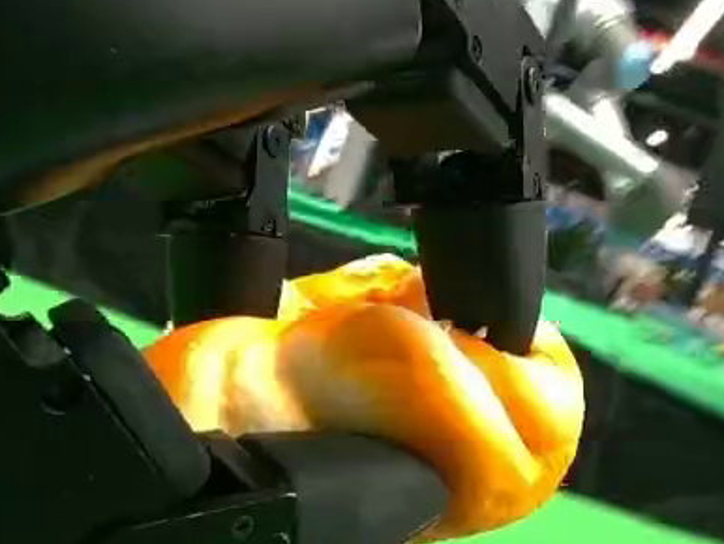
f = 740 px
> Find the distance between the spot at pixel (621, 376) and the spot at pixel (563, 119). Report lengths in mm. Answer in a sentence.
Measured point to point, the spot at pixel (621, 376) and the spot at pixel (563, 119) are 774 millimeters apart.
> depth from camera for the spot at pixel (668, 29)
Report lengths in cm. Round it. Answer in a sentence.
From where the picture was taken, the spot at pixel (668, 29) is about 512 centimeters away.
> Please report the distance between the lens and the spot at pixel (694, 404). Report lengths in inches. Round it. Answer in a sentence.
The estimated depth of the spot at pixel (694, 404) from the camera is 35 inches.
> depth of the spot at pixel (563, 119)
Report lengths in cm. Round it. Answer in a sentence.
In camera coordinates, the spot at pixel (563, 119) has a depth of 152 centimeters.
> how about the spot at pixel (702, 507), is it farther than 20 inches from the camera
yes
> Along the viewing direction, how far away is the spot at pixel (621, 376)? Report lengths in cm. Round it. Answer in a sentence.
In camera coordinates, the spot at pixel (621, 376) has a depth of 91 centimeters.
